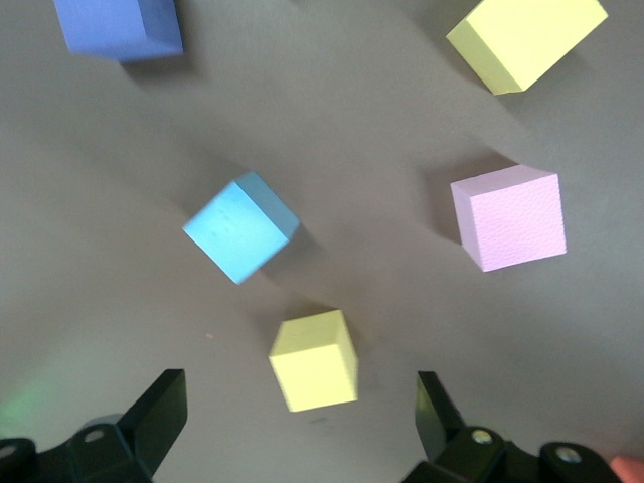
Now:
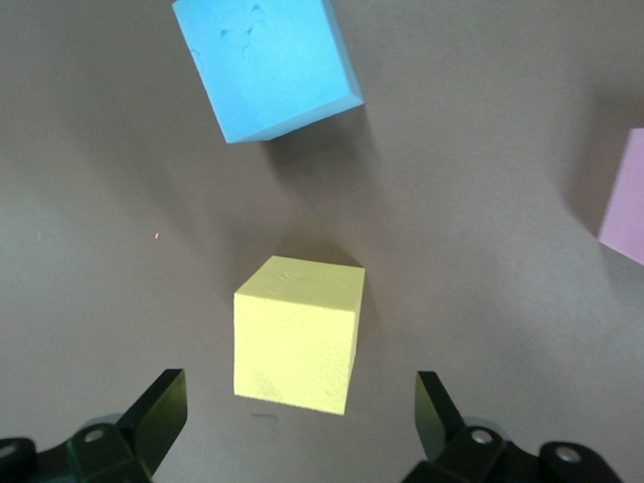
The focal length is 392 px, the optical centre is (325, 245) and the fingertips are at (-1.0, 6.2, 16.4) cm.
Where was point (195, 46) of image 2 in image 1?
[200, 242]
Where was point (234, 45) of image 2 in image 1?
[221, 237]
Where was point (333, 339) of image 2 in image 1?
[332, 362]
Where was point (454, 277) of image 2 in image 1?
[394, 295]
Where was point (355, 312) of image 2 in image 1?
[338, 342]
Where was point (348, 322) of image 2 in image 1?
[336, 350]
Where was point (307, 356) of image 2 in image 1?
[322, 376]
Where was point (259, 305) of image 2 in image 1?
[285, 358]
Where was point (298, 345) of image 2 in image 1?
[315, 372]
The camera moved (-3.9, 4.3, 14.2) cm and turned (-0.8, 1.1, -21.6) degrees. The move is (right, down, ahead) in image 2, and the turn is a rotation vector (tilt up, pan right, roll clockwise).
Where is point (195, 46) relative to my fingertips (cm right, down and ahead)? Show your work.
Match in image 1: (200, 242)
Lens distortion: small
Corrected for the turn = (200, 242) rotated by (0.8, -1.1, 21.6) degrees = (203, 189)
Shift in y = 189 − 46 = 143 px
Pixels from centre = 189 − 245 = -56 px
Depth = (focal length × move down − pixels from centre × move ahead) / shift = (392 × 4.3 − (-56) × 14.2) / 143 = (1685.6 − (-795.2)) / 143 = 2480.8 / 143 = 17.3 cm
Right of the camera = (x − centre x) × depth / focal length = (195 − 325) × 17.3 / 392 = -5.7 cm
Down from the camera = (y − centre y) × depth / focal length = (46 − 245) × 17.3 / 392 = -8.8 cm
Offset = (right, down, depth) − fingertips = (-5.7, -8.8, 17.3) − (-1.0, 6.2, 16.4) = (-4.7, -15.0, 0.9) cm
Between the fingers? no
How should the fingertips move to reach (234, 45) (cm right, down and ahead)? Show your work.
Match in image 1: (221, 237)
Lens distortion: small
Corrected for the turn = (221, 237) rotated by (0.8, -1.1, 21.6) degrees = (224, 192)
Shift in y = 192 − 45 = 147 px
Pixels from centre = 192 − 245 = -53 px
Depth = (focal length × move down − pixels from centre × move ahead) / shift = (392 × 4.3 − (-53) × 14.2) / 147 = (1685.6 − (-752.6)) / 147 = 2438.2 / 147 = 16.6 cm
Right of the camera = (x − centre x) × depth / focal length = (234 − 325) × 16.6 / 392 = -3.9 cm
Down from the camera = (y − centre y) × depth / focal length = (45 − 245) × 16.6 / 392 = -8.5 cm
Offset = (right, down, depth) − fingertips = (-3.9, -8.5, 16.6) − (-1.0, 6.2, 16.4) = (-2.9, -14.7, 0.2) cm
Between the fingers? no
